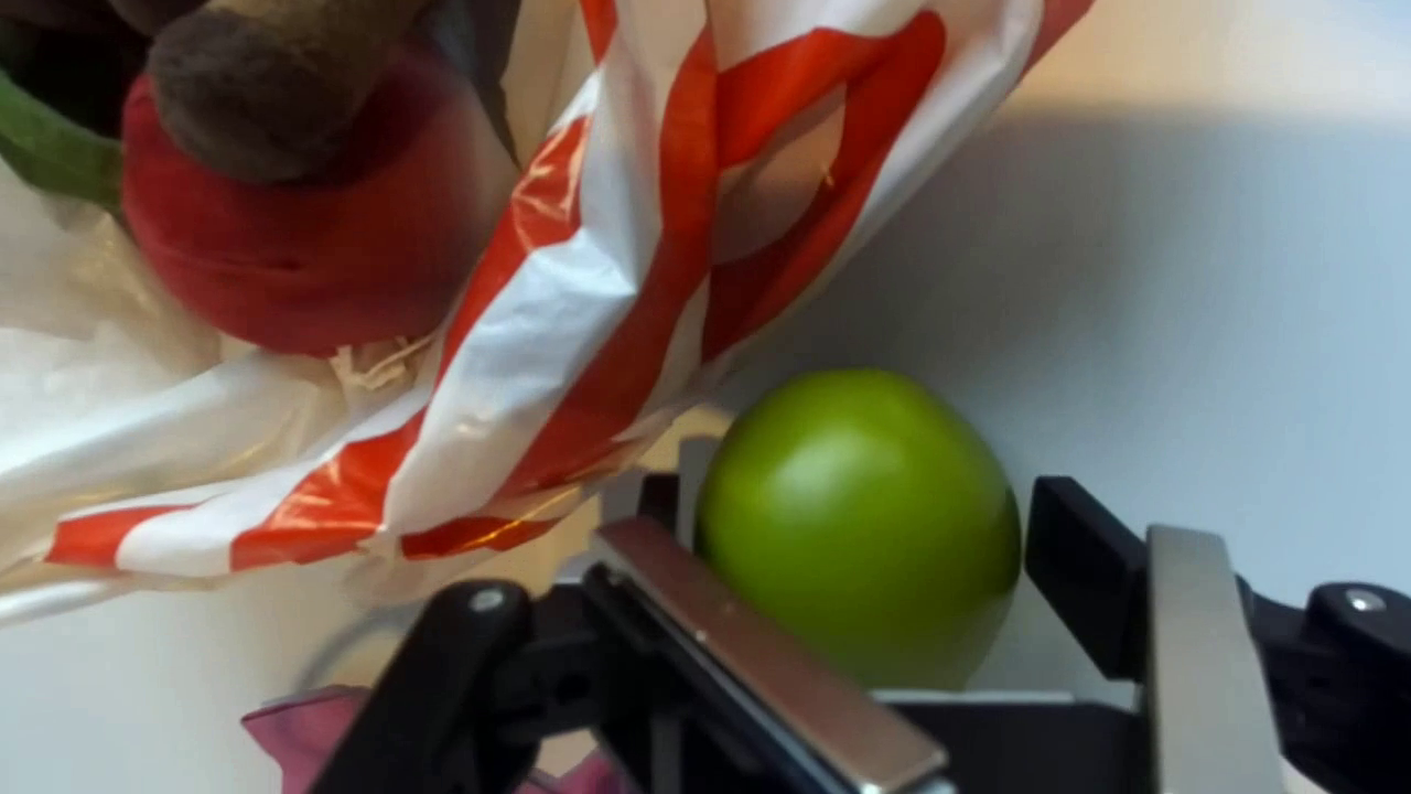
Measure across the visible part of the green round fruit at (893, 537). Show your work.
Actual size ≈ 5.8 cm
Edge pixels: (735, 423), (1002, 616)
Apparent size = √((1002 − 735)² + (616 − 423)²) = 329 px
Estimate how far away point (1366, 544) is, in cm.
17.1
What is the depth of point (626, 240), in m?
0.11
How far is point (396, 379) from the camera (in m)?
0.16
